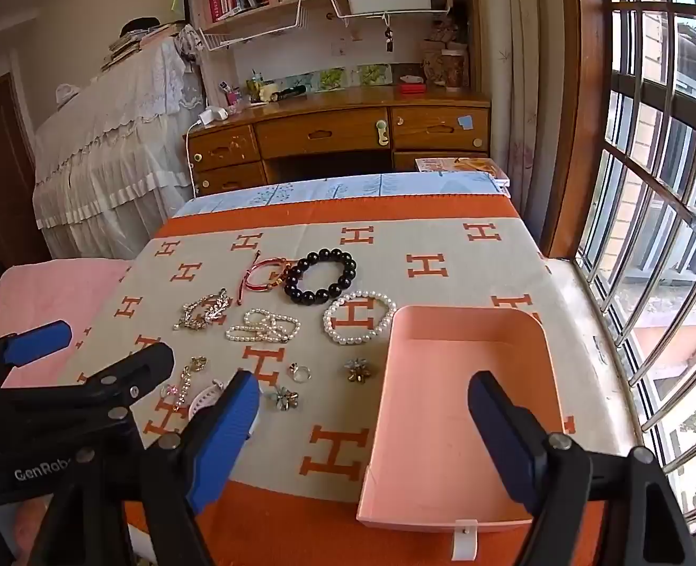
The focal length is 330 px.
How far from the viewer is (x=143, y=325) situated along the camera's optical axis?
0.374 m

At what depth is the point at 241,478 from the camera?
216 mm

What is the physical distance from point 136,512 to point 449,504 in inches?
10.42

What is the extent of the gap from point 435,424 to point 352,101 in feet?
3.547

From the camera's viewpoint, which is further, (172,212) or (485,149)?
(172,212)

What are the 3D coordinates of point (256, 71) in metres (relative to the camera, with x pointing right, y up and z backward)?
(-0.483, 1.088, -1.364)

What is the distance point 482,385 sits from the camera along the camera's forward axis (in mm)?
98

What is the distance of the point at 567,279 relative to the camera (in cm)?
80.0

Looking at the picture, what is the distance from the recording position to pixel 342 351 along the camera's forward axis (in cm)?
30.4

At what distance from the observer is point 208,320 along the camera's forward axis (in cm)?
34.9

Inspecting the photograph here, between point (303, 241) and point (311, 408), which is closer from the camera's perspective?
point (311, 408)

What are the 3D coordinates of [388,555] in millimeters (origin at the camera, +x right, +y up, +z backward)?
(25, -183, -160)

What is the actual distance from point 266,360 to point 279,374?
0.079 ft

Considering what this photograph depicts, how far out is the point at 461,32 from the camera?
1.012 metres

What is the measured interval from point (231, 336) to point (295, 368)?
0.091 meters

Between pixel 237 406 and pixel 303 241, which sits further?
pixel 303 241

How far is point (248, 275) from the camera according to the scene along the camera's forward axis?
41.3 cm
